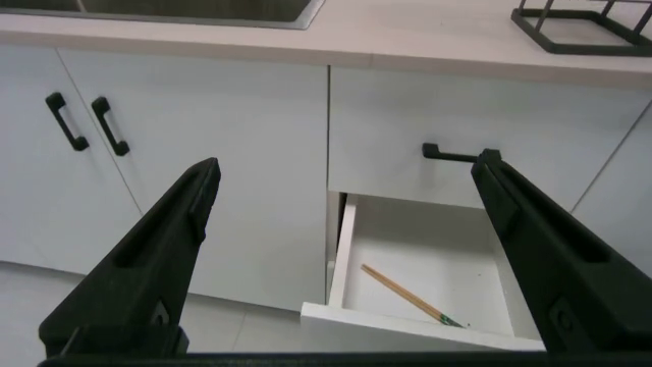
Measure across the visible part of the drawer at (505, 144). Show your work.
Actual size ≈ 37.0 cm
Opposite edges: (330, 130), (612, 153)
Apparent size = √((612 - 330)² + (153 - 130)²) = 283 px
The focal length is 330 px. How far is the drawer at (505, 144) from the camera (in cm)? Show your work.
Distance = focal length · actual size / apparent size = 330 · 37.0 / 283 = 43.1 cm
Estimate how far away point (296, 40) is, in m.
0.40
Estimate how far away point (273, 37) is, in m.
0.41
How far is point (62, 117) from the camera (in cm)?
52.2
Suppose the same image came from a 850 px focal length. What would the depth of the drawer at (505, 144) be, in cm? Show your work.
Distance = focal length · actual size / apparent size = 850 · 37.0 / 283 = 111.1 cm
